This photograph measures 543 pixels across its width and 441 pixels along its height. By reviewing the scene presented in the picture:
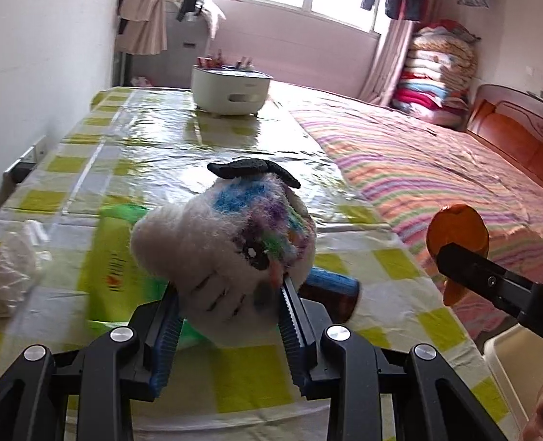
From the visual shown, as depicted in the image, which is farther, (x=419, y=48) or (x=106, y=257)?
(x=419, y=48)

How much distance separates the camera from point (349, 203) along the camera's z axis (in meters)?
0.475

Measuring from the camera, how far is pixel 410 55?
2.415 meters

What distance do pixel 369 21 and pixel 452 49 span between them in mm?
937

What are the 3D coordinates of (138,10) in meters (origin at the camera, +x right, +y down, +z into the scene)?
(-0.676, -1.133, 1.181)

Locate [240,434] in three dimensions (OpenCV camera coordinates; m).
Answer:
(-0.015, 0.143, 0.160)

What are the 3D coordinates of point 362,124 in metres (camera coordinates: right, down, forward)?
(0.338, -0.340, 1.010)

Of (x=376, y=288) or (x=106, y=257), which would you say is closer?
(x=106, y=257)

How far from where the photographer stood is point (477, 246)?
0.477 ft

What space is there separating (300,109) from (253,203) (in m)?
1.001

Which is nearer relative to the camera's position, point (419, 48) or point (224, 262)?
point (224, 262)

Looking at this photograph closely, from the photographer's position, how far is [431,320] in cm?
28.8

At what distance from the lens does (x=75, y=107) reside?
2.912ft

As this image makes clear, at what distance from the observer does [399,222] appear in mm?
494

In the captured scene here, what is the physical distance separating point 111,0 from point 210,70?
970 millimetres

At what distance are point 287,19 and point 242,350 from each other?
9.327 ft

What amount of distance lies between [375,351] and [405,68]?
316.1 cm

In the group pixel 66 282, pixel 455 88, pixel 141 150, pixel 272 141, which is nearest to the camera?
pixel 66 282

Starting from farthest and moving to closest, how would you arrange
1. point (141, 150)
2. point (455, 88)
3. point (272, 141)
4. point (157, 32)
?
point (455, 88), point (157, 32), point (272, 141), point (141, 150)

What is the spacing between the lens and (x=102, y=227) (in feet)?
0.678

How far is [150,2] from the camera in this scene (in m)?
1.191

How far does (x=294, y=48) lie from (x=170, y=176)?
2596 millimetres

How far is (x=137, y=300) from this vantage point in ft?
0.628
